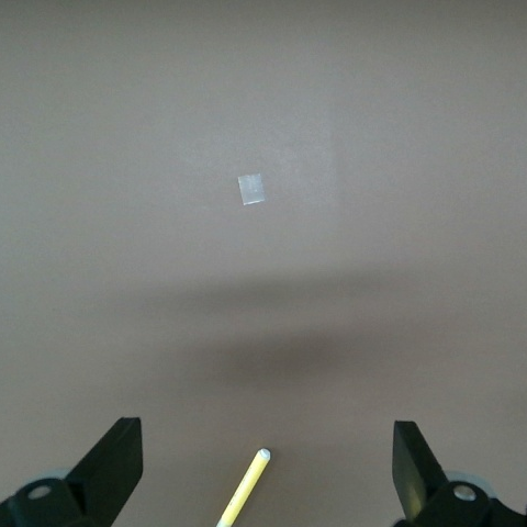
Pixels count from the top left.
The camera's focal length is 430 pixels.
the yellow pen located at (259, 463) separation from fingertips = 35.7 centimeters.
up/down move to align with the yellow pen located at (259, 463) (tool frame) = Down by 18.7 centimeters.
